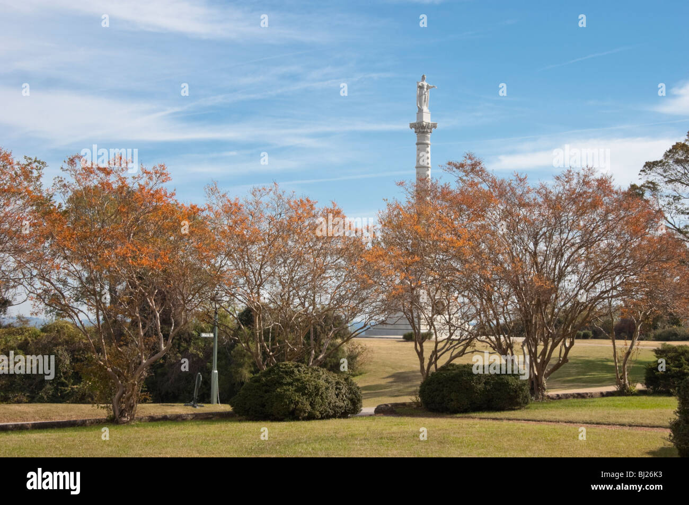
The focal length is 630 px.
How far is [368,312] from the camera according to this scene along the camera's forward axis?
68.8 ft

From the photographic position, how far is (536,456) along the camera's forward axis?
405 inches

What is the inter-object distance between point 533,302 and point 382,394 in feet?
38.0

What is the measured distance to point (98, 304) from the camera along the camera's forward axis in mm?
16984

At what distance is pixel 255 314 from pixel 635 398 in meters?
13.6

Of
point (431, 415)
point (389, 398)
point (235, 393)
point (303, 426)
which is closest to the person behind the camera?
point (303, 426)

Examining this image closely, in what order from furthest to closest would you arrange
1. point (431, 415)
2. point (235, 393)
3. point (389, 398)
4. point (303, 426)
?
point (235, 393) > point (389, 398) > point (431, 415) > point (303, 426)

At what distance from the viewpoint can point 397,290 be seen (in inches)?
744

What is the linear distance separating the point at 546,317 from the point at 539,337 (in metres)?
1.02

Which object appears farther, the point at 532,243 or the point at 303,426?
the point at 532,243

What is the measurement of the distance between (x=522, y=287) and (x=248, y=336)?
38.3 ft

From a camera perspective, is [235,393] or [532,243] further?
[235,393]

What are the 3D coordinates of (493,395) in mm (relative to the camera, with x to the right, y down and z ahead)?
(4314, 4130, 18359)

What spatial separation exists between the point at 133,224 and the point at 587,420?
12639mm

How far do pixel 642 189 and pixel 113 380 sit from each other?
85.2 ft

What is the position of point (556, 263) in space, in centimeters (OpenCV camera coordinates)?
(708, 36, 2122)

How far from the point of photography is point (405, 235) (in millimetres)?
20984

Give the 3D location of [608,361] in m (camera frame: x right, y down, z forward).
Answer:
(15.79, 6.54, 37.94)

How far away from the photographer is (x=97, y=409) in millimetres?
22125

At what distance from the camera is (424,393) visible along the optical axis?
760 inches

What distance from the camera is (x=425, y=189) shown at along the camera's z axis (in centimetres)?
2377

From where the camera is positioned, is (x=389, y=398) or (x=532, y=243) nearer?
(x=532, y=243)

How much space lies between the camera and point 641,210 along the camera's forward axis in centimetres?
2077
